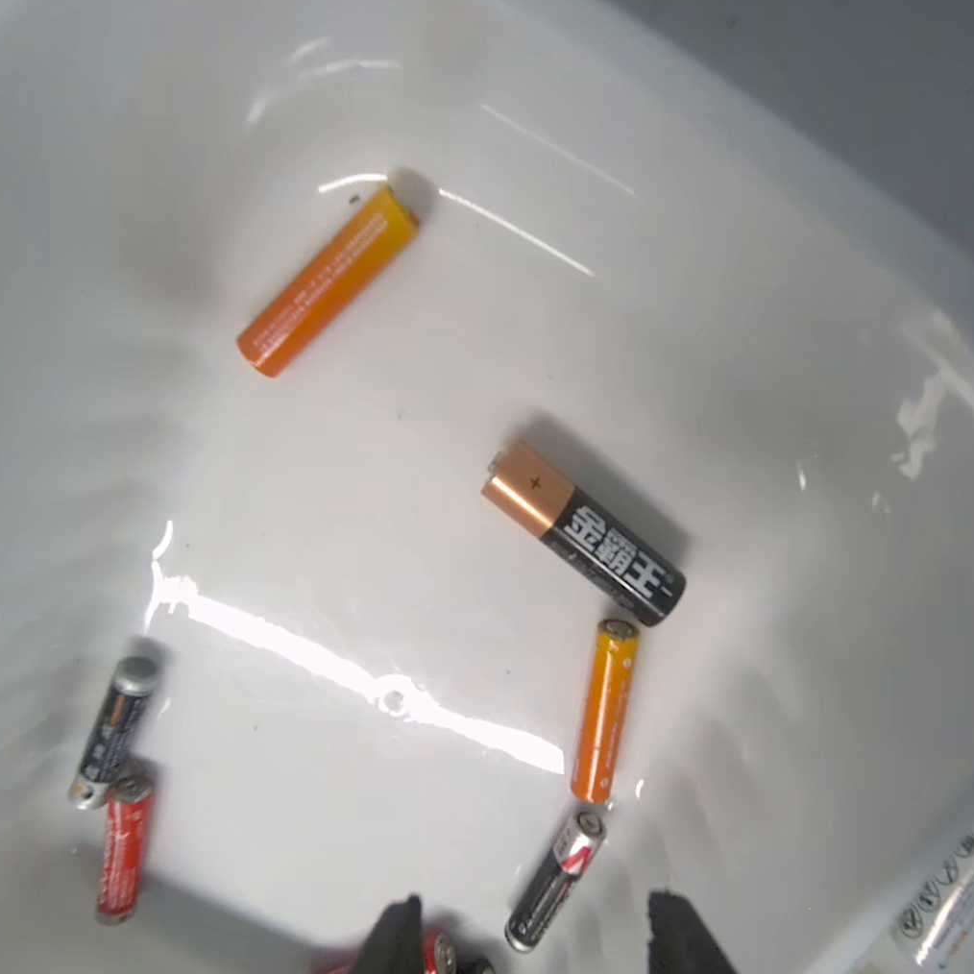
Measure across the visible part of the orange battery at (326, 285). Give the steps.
Real size ≈ 4.4 cm
Edge pixels: (251, 364), (402, 206)
Size in pixels = √((402 - 251)² + (364 - 206)²) = 219 px
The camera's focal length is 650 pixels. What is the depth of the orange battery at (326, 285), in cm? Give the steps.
Depth = focal length × real size / size in pixels = 650 × 4.4 / 219 = 13.1 cm
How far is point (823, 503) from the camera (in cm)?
15.0
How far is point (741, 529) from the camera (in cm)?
15.3
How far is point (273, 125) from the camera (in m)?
0.14
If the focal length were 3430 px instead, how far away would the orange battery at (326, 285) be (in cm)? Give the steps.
Depth = focal length × real size / size in pixels = 3430 × 4.4 / 219 = 68.9 cm
